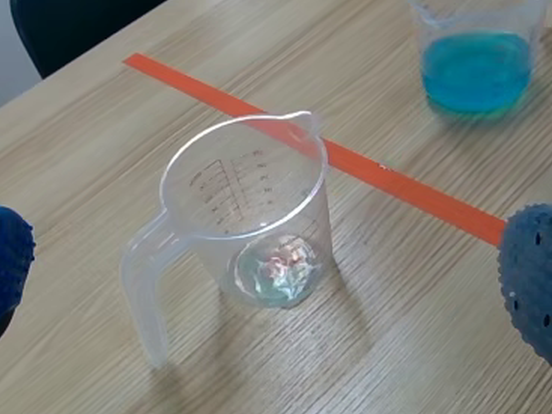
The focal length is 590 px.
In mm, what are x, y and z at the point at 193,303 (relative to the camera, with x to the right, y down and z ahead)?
(-54, 62, 377)

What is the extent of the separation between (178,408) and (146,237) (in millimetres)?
100

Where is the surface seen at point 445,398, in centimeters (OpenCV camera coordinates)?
(8.5, 9.7, 30.7)

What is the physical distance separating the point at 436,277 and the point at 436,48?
0.529 feet

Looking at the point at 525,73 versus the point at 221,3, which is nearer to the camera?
the point at 525,73

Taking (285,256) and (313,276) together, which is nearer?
(285,256)

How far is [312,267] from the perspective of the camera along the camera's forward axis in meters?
0.347

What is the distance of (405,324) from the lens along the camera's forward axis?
0.340m

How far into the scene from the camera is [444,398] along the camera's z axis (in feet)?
1.010

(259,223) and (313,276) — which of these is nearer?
(313,276)

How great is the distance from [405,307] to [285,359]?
0.075 metres

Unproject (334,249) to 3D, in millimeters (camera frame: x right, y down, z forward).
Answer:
(37, 27, 386)

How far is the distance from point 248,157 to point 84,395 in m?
0.175

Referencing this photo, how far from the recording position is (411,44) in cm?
52.4

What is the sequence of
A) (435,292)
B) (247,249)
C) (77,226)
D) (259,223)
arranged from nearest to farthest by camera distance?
(247,249)
(435,292)
(259,223)
(77,226)

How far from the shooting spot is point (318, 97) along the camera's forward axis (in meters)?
0.500

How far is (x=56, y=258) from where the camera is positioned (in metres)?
0.431

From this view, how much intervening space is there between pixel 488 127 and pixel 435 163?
5.0cm

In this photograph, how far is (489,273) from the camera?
35.2cm

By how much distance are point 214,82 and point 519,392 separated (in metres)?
0.368

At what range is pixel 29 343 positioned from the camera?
38.0 centimetres

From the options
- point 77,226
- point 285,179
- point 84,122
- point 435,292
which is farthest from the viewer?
point 84,122

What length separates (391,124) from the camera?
0.457 meters
